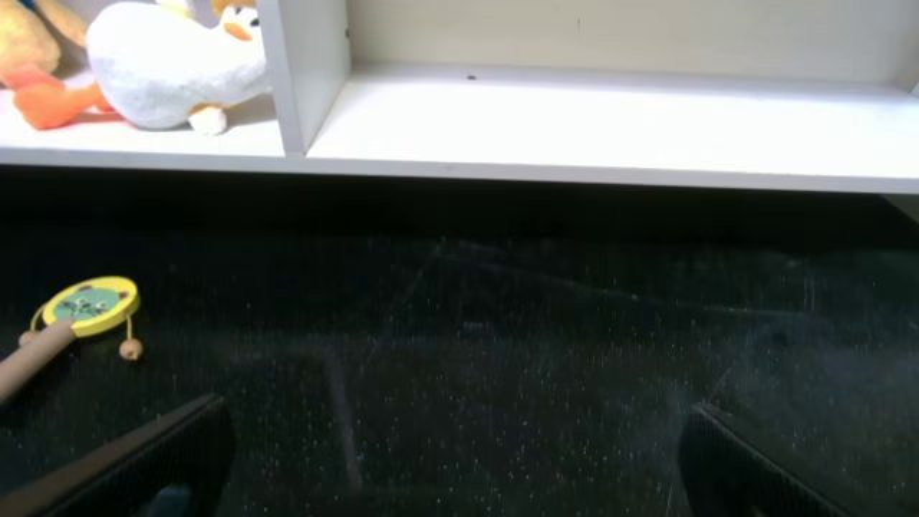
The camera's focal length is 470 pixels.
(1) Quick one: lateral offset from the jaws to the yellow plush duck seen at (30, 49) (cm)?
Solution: left by 32.3
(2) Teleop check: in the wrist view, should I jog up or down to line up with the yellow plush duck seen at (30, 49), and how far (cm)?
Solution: up by 4.9
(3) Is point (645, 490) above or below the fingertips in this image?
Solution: below
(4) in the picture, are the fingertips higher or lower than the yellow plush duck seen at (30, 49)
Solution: lower
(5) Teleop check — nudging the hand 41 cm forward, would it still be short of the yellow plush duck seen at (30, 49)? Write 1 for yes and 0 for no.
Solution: 0
